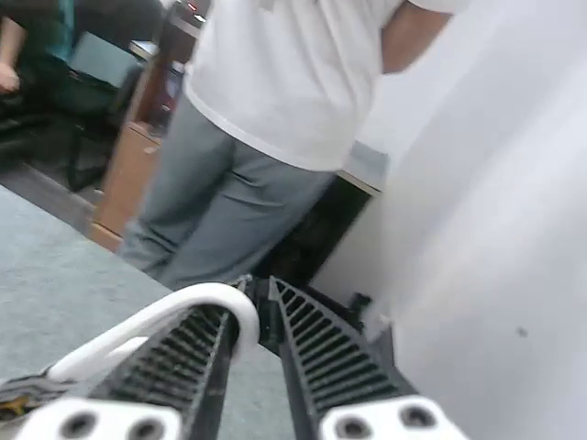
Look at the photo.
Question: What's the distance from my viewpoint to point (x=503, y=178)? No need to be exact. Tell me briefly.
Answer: Maybe 112 cm.

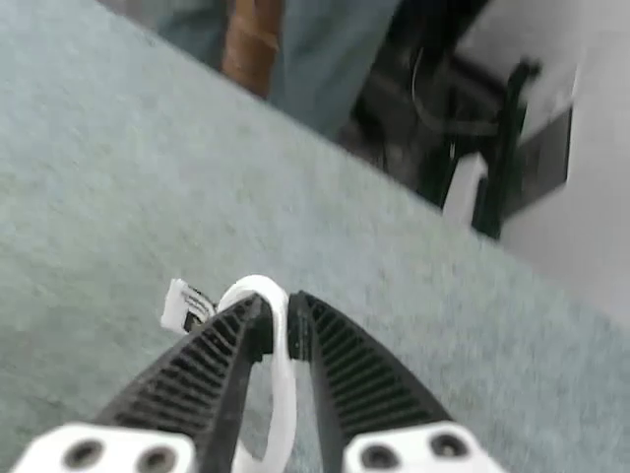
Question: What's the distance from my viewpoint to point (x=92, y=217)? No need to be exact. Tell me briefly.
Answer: Maybe 34 cm.

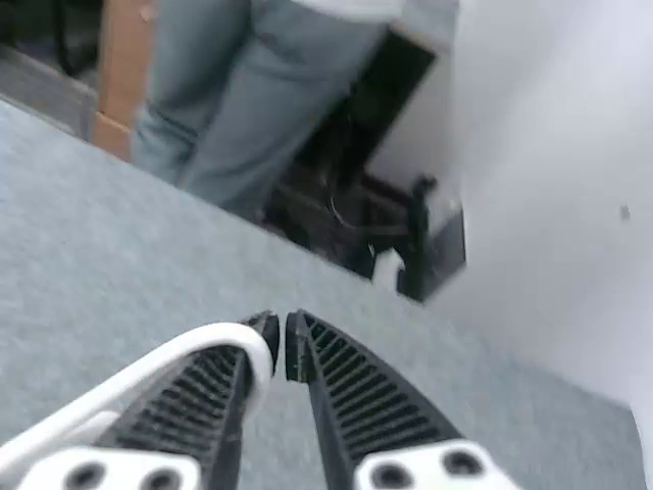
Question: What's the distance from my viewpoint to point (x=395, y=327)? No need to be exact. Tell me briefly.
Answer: Maybe 53 cm.

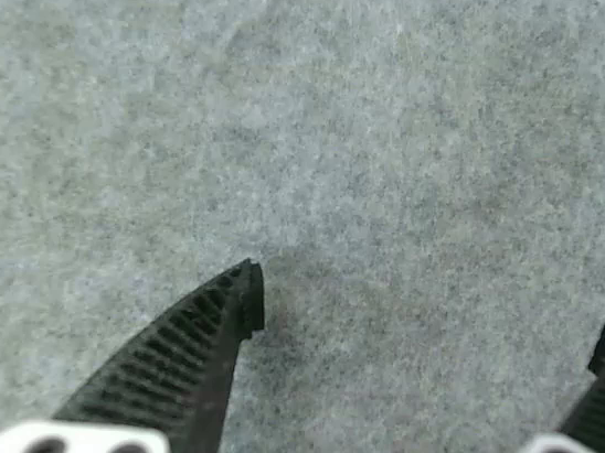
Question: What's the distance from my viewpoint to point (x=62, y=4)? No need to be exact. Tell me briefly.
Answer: Maybe 13 cm.

